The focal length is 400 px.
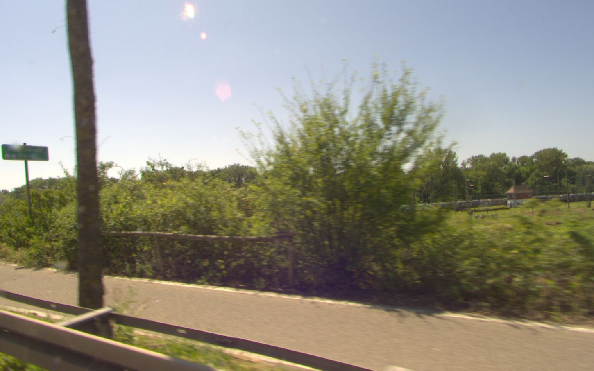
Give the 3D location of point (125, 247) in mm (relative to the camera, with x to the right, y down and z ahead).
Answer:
(-3236, 1129, 7320)

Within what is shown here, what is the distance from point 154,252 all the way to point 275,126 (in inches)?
112

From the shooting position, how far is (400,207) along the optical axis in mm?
5260

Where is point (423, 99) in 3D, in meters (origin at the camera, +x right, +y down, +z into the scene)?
(1.69, -1.11, 5.61)

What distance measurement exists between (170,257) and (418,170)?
14.2 ft

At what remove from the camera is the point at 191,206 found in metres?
6.83

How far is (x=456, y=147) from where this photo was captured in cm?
579

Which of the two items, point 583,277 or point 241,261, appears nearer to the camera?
point 583,277

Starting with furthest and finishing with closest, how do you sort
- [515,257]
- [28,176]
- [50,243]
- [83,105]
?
1. [28,176]
2. [50,243]
3. [515,257]
4. [83,105]

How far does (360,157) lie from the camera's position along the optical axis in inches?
238

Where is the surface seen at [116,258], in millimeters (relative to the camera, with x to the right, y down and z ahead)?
(-3233, 1257, 6939)

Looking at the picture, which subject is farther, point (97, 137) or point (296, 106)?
point (296, 106)

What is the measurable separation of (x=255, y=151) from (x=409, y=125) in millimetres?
2269

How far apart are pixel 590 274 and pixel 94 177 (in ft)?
17.0

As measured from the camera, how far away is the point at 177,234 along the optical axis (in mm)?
6387

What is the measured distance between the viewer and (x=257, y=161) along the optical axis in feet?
20.0

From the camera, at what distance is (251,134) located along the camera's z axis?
574 cm

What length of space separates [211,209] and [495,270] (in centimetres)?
432

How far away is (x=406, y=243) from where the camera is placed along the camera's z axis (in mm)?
5460

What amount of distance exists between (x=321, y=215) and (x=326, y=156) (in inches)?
30.7

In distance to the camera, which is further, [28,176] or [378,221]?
[28,176]

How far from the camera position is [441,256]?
5614mm

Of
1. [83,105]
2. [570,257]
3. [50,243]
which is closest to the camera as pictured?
[83,105]
